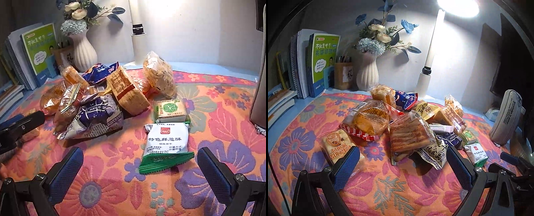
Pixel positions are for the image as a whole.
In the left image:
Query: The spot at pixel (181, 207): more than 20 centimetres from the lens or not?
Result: no
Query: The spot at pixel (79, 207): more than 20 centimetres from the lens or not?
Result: no
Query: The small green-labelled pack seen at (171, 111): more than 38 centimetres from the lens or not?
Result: no
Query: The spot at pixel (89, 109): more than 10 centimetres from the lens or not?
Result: yes
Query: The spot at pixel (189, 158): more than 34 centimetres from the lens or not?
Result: no
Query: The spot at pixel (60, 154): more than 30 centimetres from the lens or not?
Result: no
